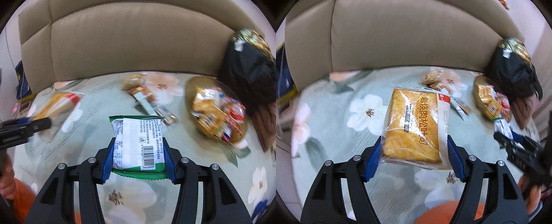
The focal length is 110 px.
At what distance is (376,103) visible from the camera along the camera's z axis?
31.8cm

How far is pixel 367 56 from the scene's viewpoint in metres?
0.327

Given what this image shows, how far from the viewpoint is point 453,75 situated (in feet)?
1.602

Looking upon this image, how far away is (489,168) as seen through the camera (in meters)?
0.061

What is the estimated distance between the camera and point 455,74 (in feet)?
1.636

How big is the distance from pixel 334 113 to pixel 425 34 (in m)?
0.429

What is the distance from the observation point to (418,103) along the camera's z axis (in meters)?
0.127

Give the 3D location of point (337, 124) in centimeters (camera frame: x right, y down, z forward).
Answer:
(-22.3, 3.9, 25.1)

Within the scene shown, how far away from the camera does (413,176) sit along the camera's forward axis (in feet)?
0.752

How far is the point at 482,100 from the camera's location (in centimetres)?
38.0

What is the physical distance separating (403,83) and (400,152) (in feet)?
1.044

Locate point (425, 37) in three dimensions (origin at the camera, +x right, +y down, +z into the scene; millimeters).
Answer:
(43, -287, 339)

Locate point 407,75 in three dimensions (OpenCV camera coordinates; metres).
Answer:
(-0.028, -0.140, 0.403)

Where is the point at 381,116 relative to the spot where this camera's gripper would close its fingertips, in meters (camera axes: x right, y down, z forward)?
(-0.095, -0.020, 0.169)

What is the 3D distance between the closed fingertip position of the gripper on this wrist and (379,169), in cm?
16.3

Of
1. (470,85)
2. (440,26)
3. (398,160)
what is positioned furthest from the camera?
(470,85)

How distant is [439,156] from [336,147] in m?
0.260

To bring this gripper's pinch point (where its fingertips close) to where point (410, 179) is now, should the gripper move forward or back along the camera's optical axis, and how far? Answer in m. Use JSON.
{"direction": "forward", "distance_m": 0.093}

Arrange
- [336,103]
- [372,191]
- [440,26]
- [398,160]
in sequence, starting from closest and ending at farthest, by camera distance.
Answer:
[398,160] < [372,191] < [336,103] < [440,26]

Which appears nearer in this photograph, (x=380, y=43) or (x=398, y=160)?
(x=398, y=160)

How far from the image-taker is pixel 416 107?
0.124 meters

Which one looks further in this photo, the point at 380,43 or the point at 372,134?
the point at 380,43

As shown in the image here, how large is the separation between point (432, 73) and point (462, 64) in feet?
0.949

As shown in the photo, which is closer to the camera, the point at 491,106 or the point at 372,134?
the point at 372,134

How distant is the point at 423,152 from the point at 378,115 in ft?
0.746

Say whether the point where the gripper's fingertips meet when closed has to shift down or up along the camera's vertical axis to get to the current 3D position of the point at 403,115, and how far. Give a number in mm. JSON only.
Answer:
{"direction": "up", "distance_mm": 30}

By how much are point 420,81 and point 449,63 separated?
0.687 feet
